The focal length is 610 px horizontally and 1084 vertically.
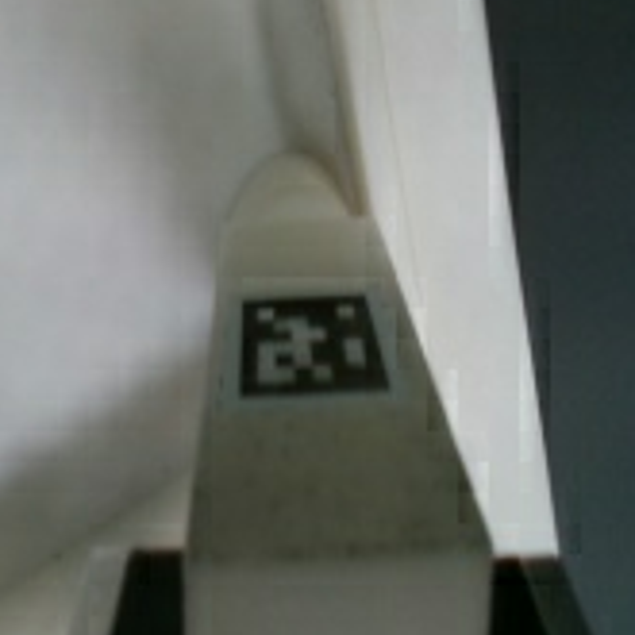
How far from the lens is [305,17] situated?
145 mm

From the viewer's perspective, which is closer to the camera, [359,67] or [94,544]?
[359,67]

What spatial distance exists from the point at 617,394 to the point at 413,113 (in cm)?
8.7

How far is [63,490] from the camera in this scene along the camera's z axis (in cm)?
15.7

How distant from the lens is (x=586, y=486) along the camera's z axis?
0.584 ft

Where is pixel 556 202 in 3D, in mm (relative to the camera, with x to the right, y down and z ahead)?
(62, -17, 162)

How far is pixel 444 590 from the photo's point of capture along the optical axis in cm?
6.2

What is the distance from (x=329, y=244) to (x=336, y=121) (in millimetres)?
51

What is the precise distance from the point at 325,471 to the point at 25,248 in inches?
4.26

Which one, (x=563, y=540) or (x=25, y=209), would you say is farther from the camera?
(x=563, y=540)

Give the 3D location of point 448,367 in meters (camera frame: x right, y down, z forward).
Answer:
(0.029, 0.006, 0.135)

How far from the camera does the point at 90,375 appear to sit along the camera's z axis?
0.153 m

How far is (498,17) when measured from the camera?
0.151m

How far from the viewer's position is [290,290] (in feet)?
0.303

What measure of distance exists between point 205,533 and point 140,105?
97 millimetres

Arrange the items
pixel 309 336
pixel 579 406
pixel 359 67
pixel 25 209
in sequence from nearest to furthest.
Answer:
pixel 309 336
pixel 359 67
pixel 25 209
pixel 579 406

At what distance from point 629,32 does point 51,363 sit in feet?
0.501

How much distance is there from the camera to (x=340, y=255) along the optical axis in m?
0.101

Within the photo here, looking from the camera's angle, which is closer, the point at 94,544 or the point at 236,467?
the point at 236,467

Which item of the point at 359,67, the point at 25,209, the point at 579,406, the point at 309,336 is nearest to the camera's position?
the point at 309,336

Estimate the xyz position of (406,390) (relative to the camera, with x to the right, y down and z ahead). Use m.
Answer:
(0.011, 0.005, 0.078)

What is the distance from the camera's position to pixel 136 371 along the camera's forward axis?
15.4 cm

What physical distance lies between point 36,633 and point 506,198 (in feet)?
0.394
